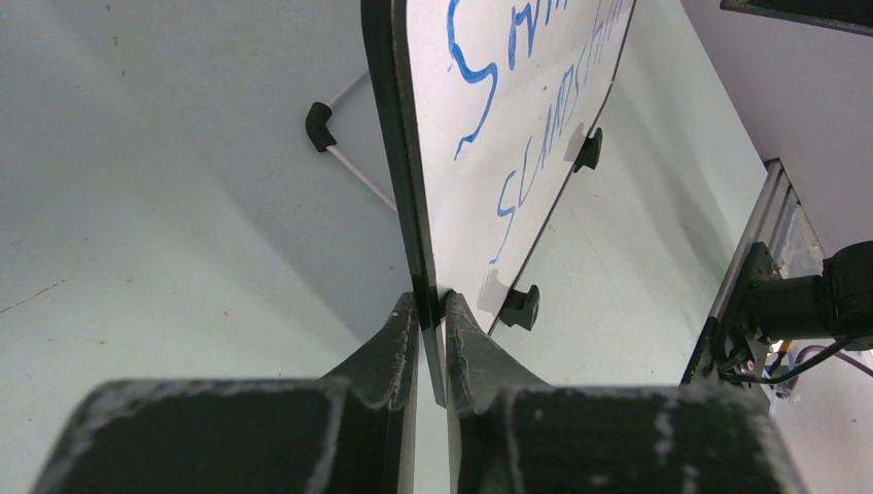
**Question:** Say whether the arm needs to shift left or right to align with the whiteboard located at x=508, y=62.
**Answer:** right

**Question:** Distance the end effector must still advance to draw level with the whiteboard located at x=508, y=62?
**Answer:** 37 mm

